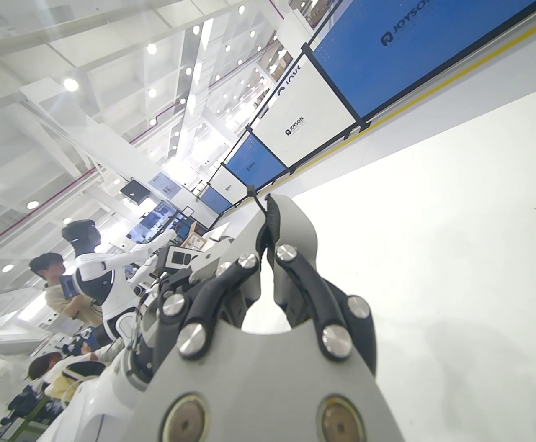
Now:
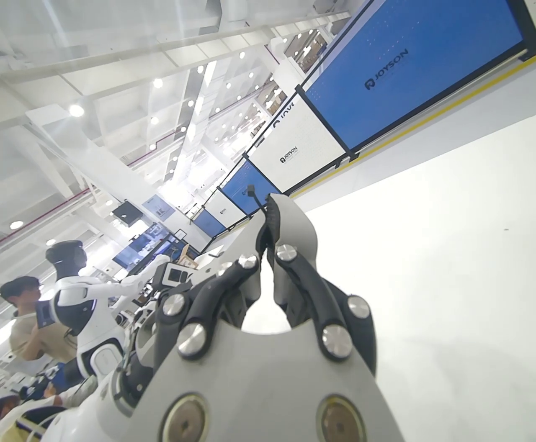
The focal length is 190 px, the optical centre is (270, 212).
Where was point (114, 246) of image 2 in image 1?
[126, 223]
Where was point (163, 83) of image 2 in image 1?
[157, 49]
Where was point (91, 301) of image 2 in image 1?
[110, 274]
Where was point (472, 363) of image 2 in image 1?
[482, 347]
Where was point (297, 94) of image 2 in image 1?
[304, 55]
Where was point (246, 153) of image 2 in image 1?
[249, 125]
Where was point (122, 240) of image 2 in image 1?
[133, 217]
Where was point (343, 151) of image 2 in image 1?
[353, 120]
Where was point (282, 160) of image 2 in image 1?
[287, 132]
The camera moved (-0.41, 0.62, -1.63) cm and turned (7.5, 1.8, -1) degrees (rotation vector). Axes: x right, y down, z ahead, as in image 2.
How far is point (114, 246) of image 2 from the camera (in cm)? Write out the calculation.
Match in image 1: (126, 223)
Lens distortion: small
With the camera's turn undone = (126, 223) rotated by (-7.5, -1.8, 1) degrees = (114, 246)
Parallax in x = 114 − 114 = 0 px, too small to triangulate
Estimated depth ≈ 587.4 cm
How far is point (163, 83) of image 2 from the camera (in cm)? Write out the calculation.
Match in image 1: (157, 49)
Lens distortion: small
With the camera's turn undone = (157, 49) rotated by (-7.5, -1.8, 1) degrees = (163, 84)
Parallax in y = 84 − 83 = 1 px, too small to triangulate
Estimated depth ≈ 633.7 cm
